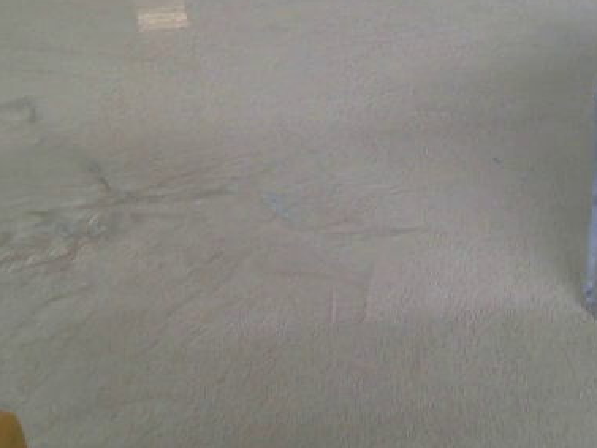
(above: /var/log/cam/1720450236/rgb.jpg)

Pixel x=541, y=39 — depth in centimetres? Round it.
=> 25
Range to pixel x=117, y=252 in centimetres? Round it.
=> 20
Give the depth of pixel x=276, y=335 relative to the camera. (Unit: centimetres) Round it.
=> 18
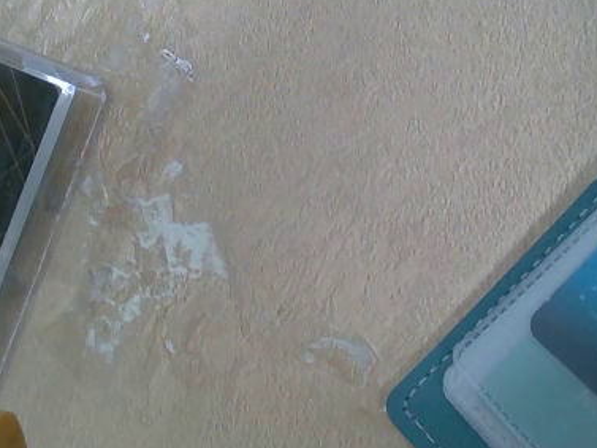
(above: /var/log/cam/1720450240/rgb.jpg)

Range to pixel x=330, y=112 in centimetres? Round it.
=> 13
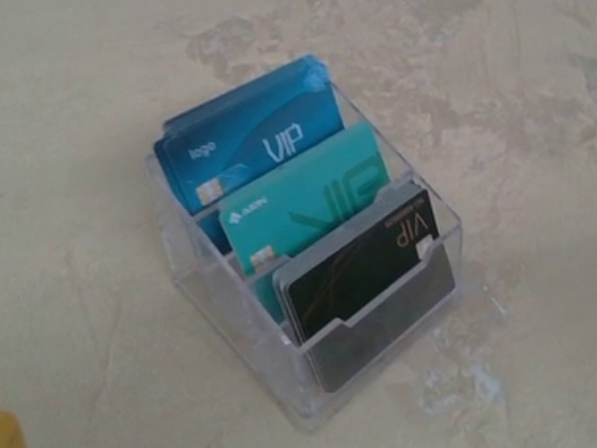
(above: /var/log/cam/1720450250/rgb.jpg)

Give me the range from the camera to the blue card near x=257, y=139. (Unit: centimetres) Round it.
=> 27
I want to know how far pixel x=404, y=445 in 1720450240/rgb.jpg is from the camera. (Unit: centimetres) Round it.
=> 12
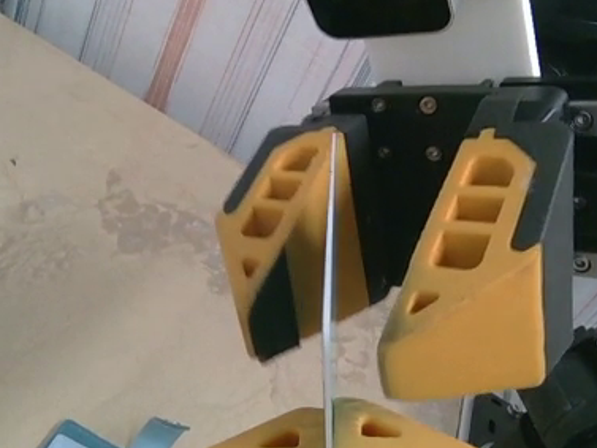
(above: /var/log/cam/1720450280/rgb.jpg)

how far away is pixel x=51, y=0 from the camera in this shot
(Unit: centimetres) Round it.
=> 80
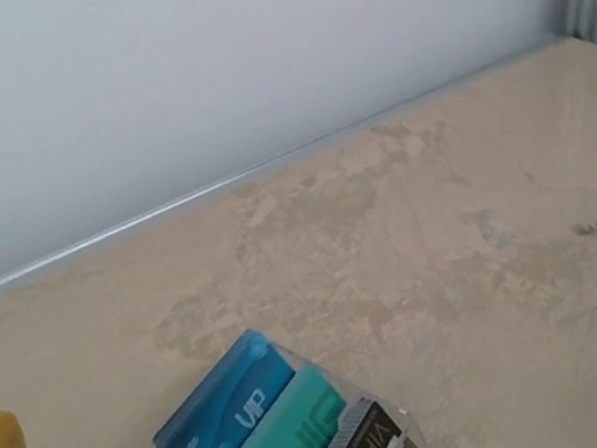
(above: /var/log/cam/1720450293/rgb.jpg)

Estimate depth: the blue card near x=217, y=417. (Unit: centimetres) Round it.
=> 33
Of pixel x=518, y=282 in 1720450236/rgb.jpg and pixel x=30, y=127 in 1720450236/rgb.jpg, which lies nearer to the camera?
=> pixel x=518, y=282 in 1720450236/rgb.jpg
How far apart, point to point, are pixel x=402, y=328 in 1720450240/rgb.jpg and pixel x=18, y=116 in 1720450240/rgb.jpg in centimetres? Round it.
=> 10
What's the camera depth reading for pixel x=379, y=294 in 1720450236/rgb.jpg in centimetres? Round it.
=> 18
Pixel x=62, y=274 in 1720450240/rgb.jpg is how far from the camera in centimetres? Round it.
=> 15
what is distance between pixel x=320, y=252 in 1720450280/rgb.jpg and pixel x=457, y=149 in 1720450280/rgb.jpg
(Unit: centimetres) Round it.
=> 5
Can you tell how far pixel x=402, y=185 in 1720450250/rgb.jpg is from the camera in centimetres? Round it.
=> 28
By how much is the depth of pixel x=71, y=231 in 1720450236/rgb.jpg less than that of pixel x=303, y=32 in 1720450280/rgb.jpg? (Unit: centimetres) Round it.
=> 51
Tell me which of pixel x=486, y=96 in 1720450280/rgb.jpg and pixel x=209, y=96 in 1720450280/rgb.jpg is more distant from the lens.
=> pixel x=209, y=96 in 1720450280/rgb.jpg
